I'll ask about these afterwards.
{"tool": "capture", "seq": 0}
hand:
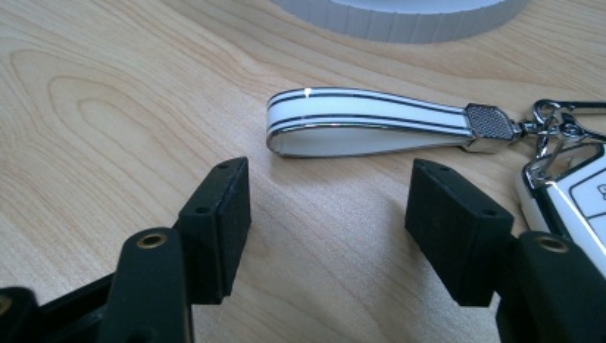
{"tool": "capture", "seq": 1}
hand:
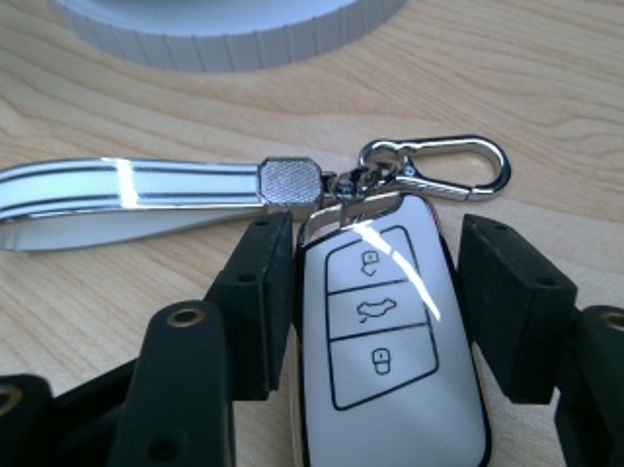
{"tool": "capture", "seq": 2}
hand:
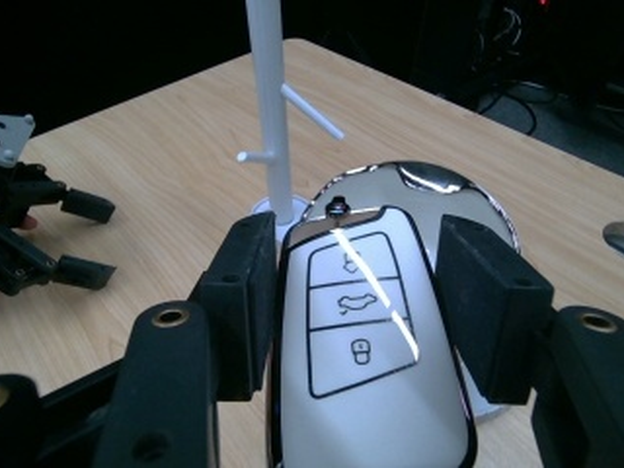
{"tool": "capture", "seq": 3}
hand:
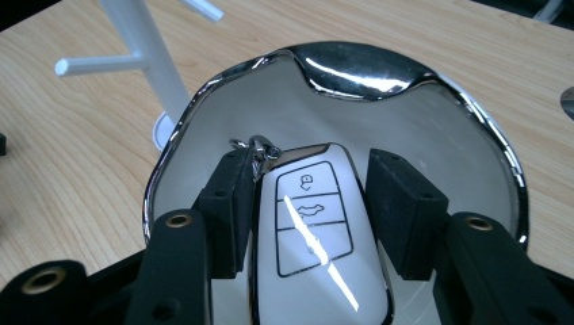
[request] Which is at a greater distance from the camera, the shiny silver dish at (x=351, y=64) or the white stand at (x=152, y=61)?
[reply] white stand
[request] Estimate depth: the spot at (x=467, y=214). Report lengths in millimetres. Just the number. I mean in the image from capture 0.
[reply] 68
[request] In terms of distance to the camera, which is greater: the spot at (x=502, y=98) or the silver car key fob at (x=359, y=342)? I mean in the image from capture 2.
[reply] spot at (x=502, y=98)
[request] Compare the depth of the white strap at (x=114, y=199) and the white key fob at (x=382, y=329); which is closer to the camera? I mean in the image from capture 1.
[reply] white key fob
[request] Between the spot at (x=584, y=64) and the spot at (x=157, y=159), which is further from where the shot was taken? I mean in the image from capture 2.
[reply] spot at (x=584, y=64)
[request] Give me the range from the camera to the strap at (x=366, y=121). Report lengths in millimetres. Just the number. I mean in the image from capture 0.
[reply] 104
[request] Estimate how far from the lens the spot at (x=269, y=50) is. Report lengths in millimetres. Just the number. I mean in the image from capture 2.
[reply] 262
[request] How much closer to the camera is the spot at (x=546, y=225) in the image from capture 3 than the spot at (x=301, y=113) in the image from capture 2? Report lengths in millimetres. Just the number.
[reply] 340
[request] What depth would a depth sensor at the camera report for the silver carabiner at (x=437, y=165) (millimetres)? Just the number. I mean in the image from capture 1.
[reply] 130
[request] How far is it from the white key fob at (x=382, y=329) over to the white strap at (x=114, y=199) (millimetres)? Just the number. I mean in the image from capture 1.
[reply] 75
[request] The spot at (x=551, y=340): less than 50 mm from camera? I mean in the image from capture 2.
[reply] No
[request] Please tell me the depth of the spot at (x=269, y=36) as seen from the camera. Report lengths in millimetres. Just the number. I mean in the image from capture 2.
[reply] 257
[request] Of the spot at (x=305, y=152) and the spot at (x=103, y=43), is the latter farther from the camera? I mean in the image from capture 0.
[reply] Yes
